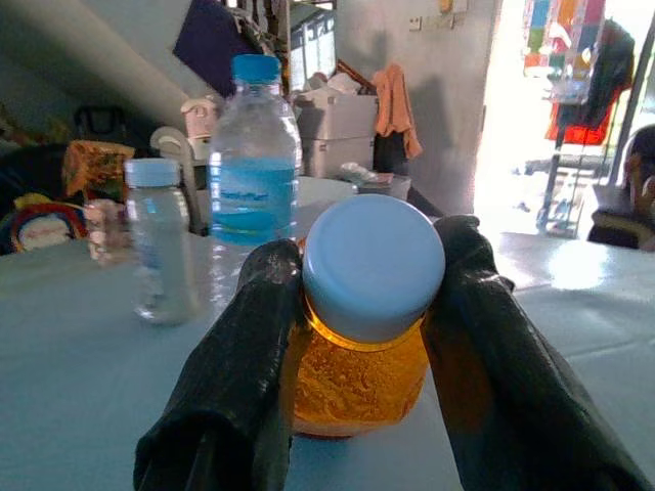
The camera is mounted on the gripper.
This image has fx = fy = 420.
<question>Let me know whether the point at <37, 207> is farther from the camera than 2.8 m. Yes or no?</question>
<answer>No</answer>
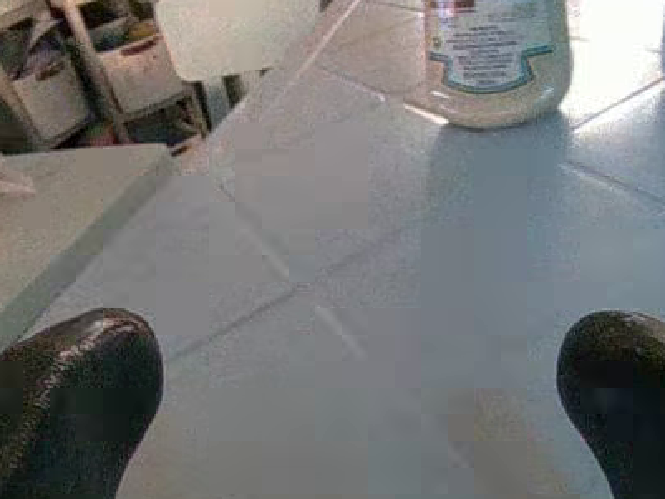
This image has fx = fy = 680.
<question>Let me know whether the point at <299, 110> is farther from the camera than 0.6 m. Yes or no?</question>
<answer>No</answer>
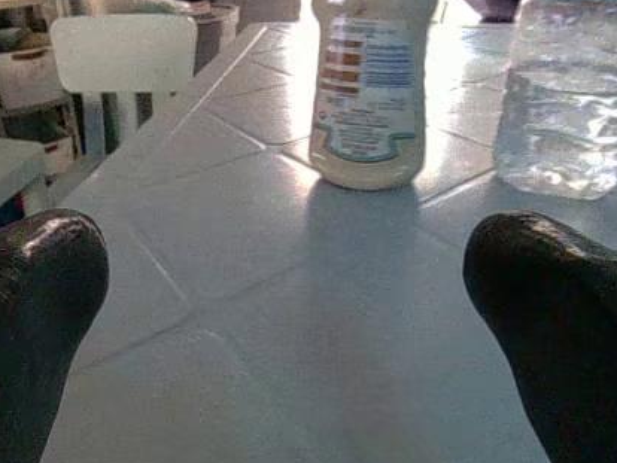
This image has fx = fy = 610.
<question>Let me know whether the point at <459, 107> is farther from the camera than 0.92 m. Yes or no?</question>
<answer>No</answer>
